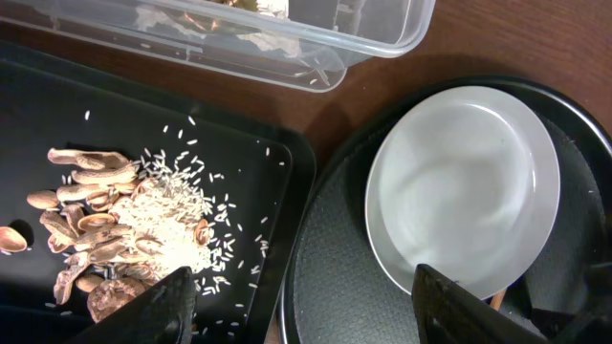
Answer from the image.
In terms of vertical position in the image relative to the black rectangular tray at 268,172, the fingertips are further down.
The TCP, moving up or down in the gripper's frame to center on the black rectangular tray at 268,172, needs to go 3.6 centimetres down.
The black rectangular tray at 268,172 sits 15.7 centimetres from the gripper's fingertips.
